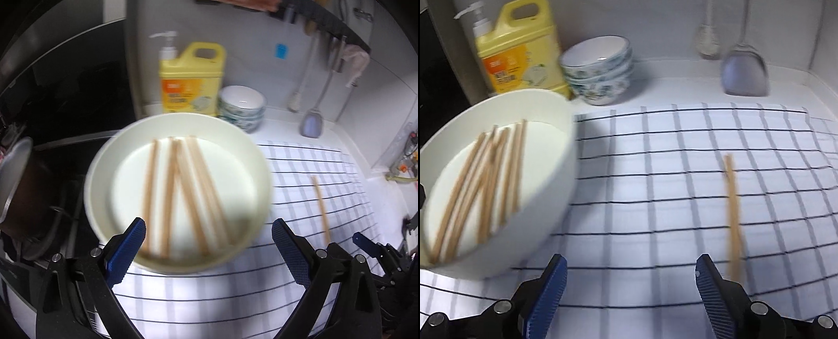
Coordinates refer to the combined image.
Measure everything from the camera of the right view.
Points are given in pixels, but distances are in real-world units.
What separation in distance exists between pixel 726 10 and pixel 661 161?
0.337 metres

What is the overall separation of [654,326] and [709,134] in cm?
26.1

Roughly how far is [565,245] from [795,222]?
262 mm

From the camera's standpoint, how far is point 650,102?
1.350ft

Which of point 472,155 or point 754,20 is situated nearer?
point 472,155

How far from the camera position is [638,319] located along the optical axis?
0.601ft

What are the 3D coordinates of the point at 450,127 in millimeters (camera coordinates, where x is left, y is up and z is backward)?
(297, 82, -322)

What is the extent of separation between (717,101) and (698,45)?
125 mm

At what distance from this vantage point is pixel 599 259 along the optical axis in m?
0.227

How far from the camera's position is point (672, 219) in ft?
0.822

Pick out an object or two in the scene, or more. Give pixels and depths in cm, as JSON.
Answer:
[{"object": "checked cloth", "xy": [669, 328], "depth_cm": 17.4}, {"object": "spatula", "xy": [744, 70], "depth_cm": 36.4}]

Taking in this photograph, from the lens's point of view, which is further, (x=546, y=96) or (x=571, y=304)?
(x=546, y=96)

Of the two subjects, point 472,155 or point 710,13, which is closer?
point 472,155

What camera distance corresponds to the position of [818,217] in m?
0.227

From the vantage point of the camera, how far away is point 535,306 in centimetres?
6.9

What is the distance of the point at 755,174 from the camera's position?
0.924 ft

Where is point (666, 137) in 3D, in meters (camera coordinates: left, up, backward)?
(-0.052, 0.046, -0.338)

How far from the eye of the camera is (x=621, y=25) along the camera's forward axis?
40.0 centimetres
